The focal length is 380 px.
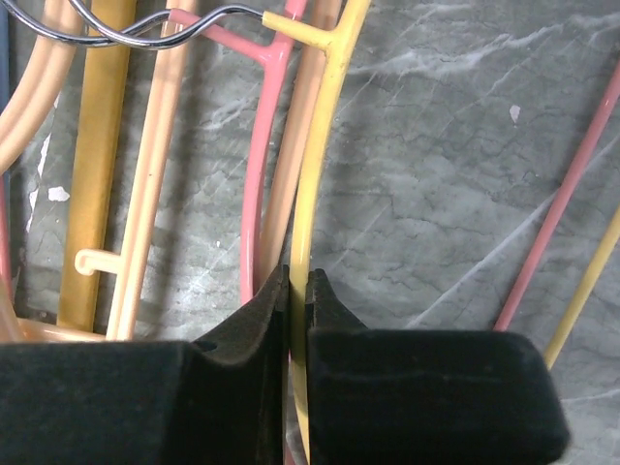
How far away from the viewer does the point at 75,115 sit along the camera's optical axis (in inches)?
5.69

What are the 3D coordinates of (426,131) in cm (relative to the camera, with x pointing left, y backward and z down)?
(-4.0, -14.0, -3.6)

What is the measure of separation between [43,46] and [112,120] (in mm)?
31

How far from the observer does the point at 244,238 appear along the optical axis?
135mm

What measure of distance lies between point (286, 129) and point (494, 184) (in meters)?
0.081

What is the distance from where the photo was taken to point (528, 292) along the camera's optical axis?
15.0 cm

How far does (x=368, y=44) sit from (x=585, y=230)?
10.8 cm

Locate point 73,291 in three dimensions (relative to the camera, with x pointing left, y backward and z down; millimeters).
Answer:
(97, -149, 24)

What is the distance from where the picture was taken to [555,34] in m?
0.131

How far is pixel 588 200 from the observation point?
0.466 feet

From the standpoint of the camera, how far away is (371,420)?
0.124 feet

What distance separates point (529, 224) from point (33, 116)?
0.173 meters

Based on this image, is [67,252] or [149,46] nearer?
[149,46]

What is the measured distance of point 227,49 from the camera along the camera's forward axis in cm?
13.7

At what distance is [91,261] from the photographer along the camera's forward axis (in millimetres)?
136

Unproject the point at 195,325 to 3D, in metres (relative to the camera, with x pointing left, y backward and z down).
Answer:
(0.051, -0.160, 0.040)

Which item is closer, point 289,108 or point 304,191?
point 304,191

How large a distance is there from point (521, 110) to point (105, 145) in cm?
15.2

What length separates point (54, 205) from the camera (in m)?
0.152

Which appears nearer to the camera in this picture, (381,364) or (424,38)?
(381,364)

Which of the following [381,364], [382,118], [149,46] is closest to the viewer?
[381,364]

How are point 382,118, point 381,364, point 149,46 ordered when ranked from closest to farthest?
point 381,364 → point 149,46 → point 382,118

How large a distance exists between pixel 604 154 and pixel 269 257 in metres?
0.130
